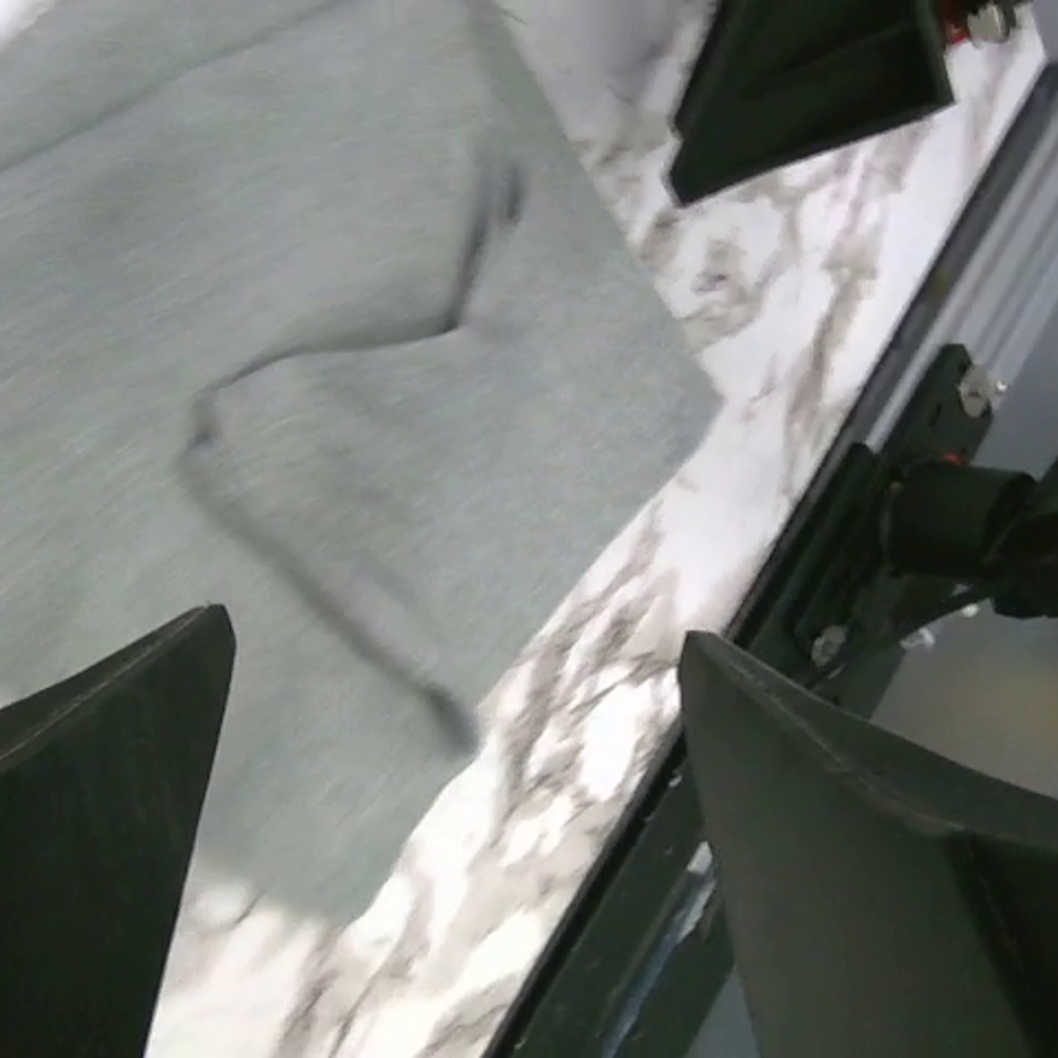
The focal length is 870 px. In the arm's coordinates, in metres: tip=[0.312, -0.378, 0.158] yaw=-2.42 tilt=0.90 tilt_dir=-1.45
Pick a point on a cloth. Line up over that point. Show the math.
Cloth: at (254, 309)
Where the gripper would land: (204, 539)
Offset right in the picture ≈ 0.018 m
Offset up in the picture ≈ 0.068 m
Picture right, in the arm's axes = (cos(yaw), sin(yaw)) = (cos(-2.42), sin(-2.42)) = (-0.751, -0.661)
Picture up, in the arm's axes = (-sin(yaw), cos(yaw)) = (0.661, -0.751)
Move = offset right × picture right + offset up × picture up = 0.018 × (-0.751, -0.661) + 0.068 × (0.661, -0.751) = (0.031, -0.063) m
Target = tip + move = (0.312, -0.378) + (0.031, -0.063) = (0.343, -0.441) m
Distance to move = √(0.031² + (-0.063)²) = 0.070 m
Lined up before moving (within 0.02 m)? 0.070 ≥ 0.02, so no
